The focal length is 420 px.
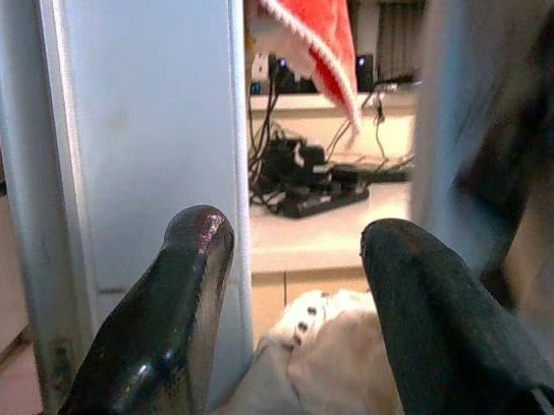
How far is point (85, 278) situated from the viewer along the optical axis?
0.34 meters

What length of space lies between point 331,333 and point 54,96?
0.996 feet

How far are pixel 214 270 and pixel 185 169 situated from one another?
10.66 inches

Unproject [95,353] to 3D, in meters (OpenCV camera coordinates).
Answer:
(-0.027, 0.021, 0.060)

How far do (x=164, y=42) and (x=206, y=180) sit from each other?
114 millimetres

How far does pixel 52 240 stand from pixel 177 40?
0.19 m

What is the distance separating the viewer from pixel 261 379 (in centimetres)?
34.9

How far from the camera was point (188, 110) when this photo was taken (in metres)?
0.33

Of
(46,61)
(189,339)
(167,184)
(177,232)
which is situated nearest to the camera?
(189,339)

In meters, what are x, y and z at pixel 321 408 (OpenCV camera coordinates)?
(0.036, 0.163, 0.341)

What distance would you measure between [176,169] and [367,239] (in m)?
0.26

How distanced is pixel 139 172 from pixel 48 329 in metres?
0.15

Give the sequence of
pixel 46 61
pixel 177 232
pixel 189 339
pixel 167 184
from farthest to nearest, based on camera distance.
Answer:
pixel 167 184, pixel 46 61, pixel 177 232, pixel 189 339

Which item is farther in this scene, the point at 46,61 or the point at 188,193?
the point at 188,193

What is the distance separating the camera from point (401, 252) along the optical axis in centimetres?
8.3

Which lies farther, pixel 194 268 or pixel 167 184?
pixel 167 184

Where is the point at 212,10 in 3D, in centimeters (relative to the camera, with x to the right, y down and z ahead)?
(-5.0, -15.3, 31.5)

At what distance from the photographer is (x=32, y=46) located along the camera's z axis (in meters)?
0.29

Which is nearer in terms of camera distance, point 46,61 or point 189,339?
point 189,339

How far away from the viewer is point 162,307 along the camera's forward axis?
0.212 feet

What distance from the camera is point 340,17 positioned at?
1.364 feet

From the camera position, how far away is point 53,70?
293mm

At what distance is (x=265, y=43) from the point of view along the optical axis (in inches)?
16.11
